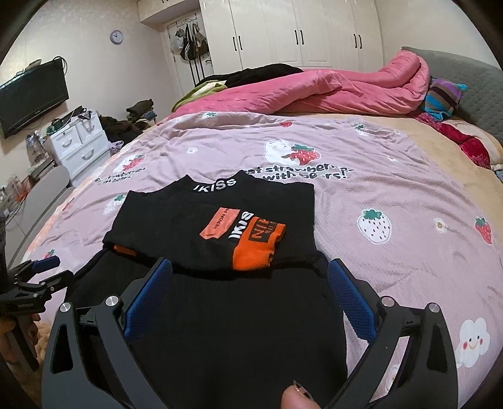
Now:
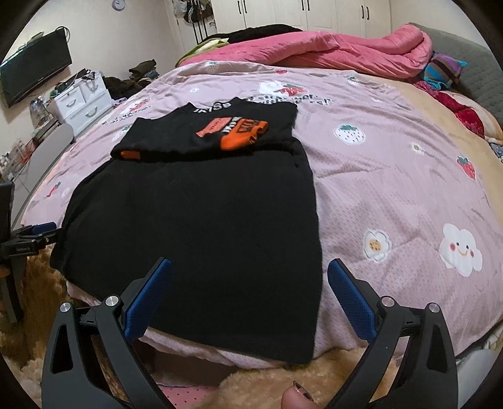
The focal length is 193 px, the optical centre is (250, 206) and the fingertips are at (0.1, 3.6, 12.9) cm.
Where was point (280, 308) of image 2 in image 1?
out of view
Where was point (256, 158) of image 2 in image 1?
[276, 282]
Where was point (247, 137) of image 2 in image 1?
[264, 253]
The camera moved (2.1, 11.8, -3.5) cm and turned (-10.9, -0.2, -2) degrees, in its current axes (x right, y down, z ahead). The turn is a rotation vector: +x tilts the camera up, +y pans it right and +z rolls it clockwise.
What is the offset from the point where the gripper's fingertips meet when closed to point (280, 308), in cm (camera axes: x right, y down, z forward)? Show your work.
Same point in image 1: out of view, so can't triangulate
Depth by eye ≈ 13.4 cm
Right of the camera ≈ 2.4 cm
Down from the camera ≈ 7.9 cm
Offset = (right, down, depth) − fingertips = (2.4, 7.9, 13.4) − (0.1, 3.6, 12.9) = (2.3, 4.3, 0.5) cm
Between the fingers? no
